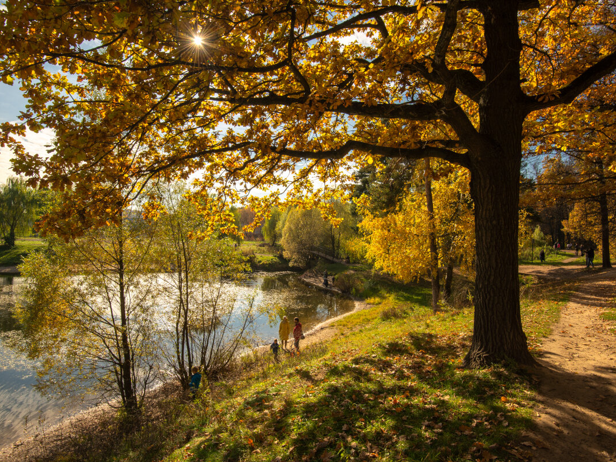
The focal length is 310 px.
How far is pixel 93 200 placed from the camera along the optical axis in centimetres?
468

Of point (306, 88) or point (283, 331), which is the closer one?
point (306, 88)

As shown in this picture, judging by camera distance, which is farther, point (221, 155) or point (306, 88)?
point (221, 155)

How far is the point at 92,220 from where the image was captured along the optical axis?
14.4ft

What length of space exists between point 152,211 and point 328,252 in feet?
133

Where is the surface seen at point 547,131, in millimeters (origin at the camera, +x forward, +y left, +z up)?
(6592, -4955, 2061)

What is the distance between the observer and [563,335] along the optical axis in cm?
716

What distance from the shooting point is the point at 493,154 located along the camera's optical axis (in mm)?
5085

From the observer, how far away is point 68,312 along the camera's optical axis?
10.4 m

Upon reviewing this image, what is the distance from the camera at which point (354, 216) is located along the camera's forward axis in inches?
1636

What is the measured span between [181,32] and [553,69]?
6.35m

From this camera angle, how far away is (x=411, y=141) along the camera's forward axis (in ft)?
19.2

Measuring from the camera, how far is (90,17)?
129 inches

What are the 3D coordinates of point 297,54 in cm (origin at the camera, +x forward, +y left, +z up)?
(578, 22, 334)

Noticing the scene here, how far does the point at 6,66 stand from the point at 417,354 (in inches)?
331

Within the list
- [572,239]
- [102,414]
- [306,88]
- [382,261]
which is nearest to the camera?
[306,88]

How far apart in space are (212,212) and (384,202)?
17237 mm

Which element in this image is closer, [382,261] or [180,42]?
[180,42]

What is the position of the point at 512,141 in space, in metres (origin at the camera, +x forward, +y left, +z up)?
(5.17, -3.35, 1.46)

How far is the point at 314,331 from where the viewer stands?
17786mm

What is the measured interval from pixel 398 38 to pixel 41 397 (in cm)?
1585

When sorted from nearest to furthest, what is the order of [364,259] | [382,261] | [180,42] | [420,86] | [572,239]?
[180,42] < [420,86] < [382,261] < [364,259] < [572,239]

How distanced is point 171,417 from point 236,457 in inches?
192
